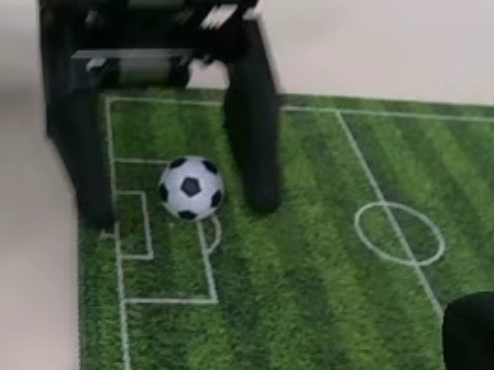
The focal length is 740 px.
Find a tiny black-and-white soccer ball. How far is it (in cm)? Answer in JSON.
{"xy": [191, 184], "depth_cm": 24.7}
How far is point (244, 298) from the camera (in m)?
0.231
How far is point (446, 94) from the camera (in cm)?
35.5
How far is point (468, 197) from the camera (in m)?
0.289
